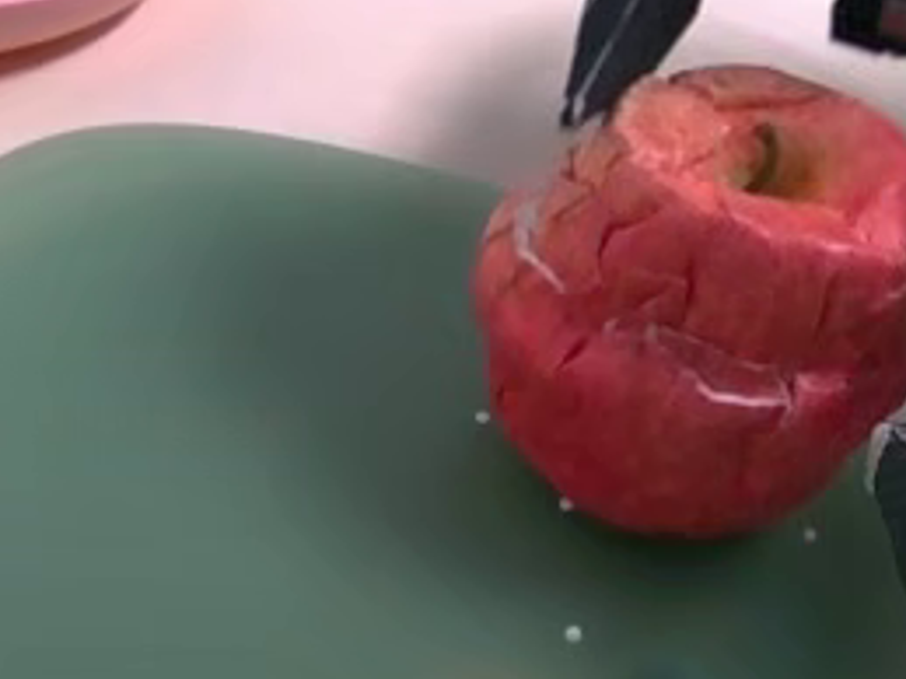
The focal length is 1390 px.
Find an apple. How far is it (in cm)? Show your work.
Position in the image: (704, 299)
Edge pixels: (530, 460), (903, 137)
Size in pixels = sqrt((903 - 530)**2 + (460 - 137)**2) = 493 px
Real size ~ 7.8 cm
Depth = focal length * real size / size in pixels = 1390 * 7.8 / 493 = 22.0 cm
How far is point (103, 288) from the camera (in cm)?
27.7
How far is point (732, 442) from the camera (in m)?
0.21
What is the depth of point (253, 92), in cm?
35.4
